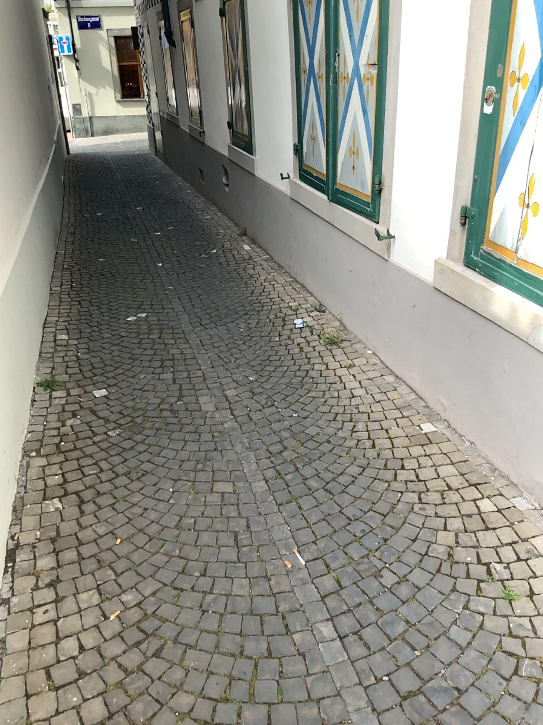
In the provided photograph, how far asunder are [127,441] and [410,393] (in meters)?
1.55

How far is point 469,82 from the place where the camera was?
8.12ft

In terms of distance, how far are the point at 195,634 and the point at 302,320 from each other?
108 inches

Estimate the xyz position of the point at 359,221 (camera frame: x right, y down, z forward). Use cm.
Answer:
(55, -83, 376)

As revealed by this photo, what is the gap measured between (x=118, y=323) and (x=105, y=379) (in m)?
0.93

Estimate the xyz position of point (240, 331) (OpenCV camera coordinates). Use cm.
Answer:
(-22, -17, 436)

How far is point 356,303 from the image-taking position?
4.00m

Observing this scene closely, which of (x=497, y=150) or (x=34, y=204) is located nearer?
(x=497, y=150)

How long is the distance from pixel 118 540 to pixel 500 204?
6.64ft

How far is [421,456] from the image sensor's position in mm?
2834

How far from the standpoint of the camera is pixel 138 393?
3533 mm

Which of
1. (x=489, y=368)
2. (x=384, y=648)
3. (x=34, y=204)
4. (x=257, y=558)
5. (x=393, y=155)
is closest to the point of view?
(x=384, y=648)

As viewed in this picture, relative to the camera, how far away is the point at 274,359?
3.91 metres

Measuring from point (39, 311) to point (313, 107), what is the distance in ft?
7.60

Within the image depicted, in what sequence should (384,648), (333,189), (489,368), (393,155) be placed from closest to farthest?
(384,648), (489,368), (393,155), (333,189)

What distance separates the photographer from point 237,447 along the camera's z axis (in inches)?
119

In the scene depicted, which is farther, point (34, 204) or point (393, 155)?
point (34, 204)

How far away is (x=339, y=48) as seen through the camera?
3.64 m

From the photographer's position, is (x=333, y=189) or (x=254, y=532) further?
(x=333, y=189)

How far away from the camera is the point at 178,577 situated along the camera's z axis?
87.0 inches

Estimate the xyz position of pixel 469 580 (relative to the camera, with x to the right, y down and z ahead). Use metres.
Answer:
(0.71, 0.80, 2.14)

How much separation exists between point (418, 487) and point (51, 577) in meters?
1.53

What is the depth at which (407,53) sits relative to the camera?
2.90 metres
